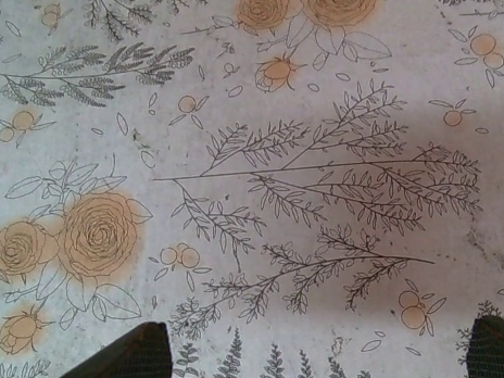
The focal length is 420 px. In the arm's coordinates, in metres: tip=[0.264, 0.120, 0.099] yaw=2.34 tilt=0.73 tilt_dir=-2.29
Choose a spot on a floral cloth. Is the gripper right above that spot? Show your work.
Floral cloth: at (313, 151)
Where the gripper would land: (334, 325)
Error right in the image ≈ -0.008 m
Error up in the image ≈ 0.080 m
Image right, in the arm's axes = (cos(yaw), sin(yaw)) = (cos(2.34), sin(2.34)) = (-0.696, 0.718)
Image up, in the arm's axes = (-sin(yaw), cos(yaw)) = (-0.718, -0.696)
Move = error right · image right + error up · image up = -0.008 · (-0.696, 0.718) + 0.080 · (-0.718, -0.696) = (-0.052, -0.061) m
New position = tip + move = (0.264, 0.120) + (-0.052, -0.061) = (0.212, 0.059) m
Length of the move = √((-0.052)² + (-0.061)²) = 0.080 m
Lined up (within 0.02 m)? 0.080 ≥ 0.02, so no
